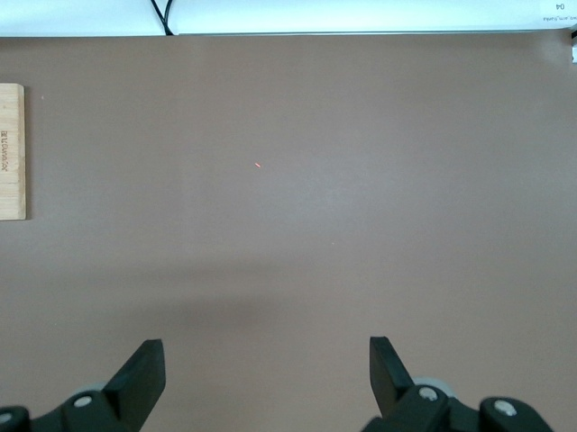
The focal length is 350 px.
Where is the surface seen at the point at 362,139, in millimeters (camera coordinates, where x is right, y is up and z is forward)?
(132, 142, 637)

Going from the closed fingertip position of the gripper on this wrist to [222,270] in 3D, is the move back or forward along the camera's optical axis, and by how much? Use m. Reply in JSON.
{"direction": "forward", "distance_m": 0.465}

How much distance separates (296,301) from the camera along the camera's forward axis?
24.87 inches

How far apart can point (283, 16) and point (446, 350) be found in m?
0.68

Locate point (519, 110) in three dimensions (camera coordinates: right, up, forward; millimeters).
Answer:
(428, 201, 645)

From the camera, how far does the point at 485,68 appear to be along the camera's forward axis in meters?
0.64

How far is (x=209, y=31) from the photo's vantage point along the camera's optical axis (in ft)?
2.06

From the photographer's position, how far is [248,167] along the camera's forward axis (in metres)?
0.63

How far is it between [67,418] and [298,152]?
570mm

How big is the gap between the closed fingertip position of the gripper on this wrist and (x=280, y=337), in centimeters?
49.2

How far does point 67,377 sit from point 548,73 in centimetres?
104.4

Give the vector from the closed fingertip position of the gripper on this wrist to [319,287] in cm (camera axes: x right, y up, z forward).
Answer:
(6.3, -6.8, 46.9)

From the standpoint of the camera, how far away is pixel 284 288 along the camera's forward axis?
2.071 ft

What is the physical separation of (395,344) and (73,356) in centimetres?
58.1

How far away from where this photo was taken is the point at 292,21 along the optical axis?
0.63 m

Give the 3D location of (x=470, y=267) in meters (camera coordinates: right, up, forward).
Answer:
(0.332, -0.093, 0.641)

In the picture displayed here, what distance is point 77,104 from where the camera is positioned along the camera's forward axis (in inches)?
24.50

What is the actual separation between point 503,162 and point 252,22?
528 mm

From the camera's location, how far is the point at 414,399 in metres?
0.10

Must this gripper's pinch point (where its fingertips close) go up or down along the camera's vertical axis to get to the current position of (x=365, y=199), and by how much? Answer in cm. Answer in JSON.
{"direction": "up", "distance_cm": 9.3}

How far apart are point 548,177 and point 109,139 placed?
81.1 centimetres

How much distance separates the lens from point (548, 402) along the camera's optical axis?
2.111 feet
